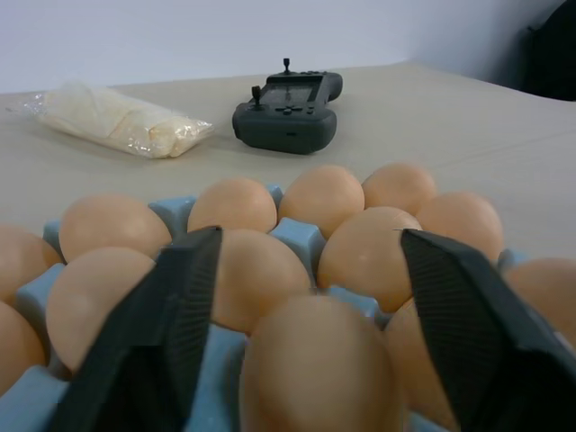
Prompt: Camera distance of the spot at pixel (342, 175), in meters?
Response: Its depth is about 0.182 meters.

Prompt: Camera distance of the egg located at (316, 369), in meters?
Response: Its depth is about 0.086 meters.

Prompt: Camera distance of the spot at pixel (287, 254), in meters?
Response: Its depth is about 0.129 meters.

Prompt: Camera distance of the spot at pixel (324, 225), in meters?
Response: Its depth is about 0.164 meters.

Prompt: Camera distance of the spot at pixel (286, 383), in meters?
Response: Its depth is about 0.086 meters.

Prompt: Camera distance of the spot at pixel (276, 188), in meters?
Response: Its depth is about 0.189 meters.

